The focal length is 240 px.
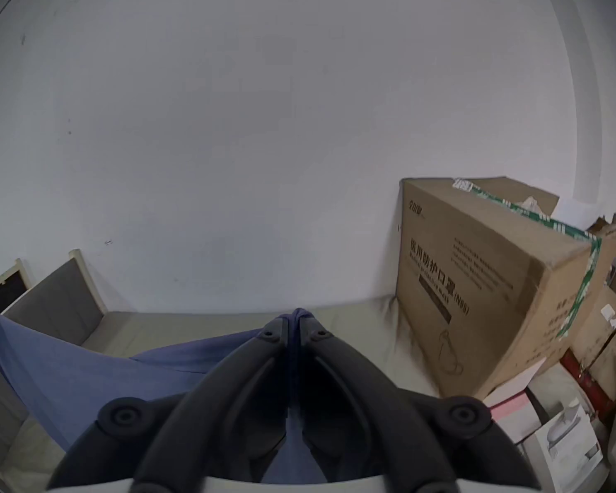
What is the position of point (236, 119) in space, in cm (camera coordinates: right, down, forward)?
(-22.9, -41.3, 66.5)

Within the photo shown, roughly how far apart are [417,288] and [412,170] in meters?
0.420

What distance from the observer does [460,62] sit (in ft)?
1.901

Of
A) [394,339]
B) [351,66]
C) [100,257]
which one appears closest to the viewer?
[351,66]

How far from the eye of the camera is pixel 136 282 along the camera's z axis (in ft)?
2.979

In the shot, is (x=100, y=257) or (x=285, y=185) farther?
(x=100, y=257)

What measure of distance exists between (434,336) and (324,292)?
1.552 feet

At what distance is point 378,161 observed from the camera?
0.756 m

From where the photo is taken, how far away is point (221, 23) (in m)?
0.502

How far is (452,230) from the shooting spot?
0.528 m

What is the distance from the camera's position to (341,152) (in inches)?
29.01

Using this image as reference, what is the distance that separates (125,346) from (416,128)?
4.740ft

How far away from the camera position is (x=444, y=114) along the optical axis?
676mm

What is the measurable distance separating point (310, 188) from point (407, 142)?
384 millimetres

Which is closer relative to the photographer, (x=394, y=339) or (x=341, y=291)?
(x=394, y=339)

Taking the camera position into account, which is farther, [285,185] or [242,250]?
[242,250]

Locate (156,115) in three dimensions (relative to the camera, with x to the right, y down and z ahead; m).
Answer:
(-0.532, -0.454, 0.623)

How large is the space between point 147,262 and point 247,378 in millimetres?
1047

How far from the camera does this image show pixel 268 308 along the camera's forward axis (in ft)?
3.242

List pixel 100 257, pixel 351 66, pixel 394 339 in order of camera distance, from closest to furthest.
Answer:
pixel 351 66, pixel 394 339, pixel 100 257

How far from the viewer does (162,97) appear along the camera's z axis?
1.965 feet

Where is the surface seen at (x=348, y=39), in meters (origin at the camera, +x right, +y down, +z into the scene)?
(0.147, -0.671, 0.561)

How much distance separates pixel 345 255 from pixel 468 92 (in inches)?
32.33
